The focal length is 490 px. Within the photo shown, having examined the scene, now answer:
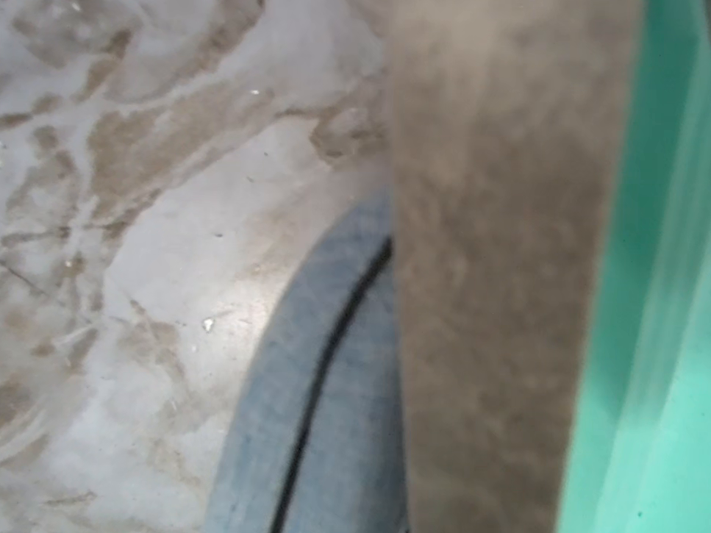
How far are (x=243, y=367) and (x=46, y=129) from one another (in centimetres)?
7.0

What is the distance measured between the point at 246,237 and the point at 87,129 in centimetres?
4.0

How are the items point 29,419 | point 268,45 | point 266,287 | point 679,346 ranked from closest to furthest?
point 679,346, point 268,45, point 266,287, point 29,419

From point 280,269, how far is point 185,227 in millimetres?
24

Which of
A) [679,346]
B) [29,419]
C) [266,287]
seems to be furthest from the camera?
[29,419]

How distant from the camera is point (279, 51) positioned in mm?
113

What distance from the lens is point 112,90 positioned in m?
0.12

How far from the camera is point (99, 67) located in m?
0.12

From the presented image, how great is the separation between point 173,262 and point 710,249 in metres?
0.13

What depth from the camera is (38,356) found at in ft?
0.53

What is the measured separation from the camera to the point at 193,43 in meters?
0.12

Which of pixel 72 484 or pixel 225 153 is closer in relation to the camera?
pixel 225 153

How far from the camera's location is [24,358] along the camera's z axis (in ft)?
0.53

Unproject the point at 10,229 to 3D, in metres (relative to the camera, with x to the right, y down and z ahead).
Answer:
(-0.082, -0.009, 0.145)

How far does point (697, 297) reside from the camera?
8.8cm

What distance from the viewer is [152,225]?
5.39 inches

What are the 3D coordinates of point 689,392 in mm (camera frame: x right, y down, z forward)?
(72, 26, 95)

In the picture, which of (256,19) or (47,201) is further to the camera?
(47,201)

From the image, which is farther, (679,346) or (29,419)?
(29,419)

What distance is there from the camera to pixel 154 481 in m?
0.17

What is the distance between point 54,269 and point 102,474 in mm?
67

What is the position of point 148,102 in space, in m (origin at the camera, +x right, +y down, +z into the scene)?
(-0.044, -0.034, 0.124)

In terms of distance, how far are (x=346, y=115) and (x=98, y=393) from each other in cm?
10.7
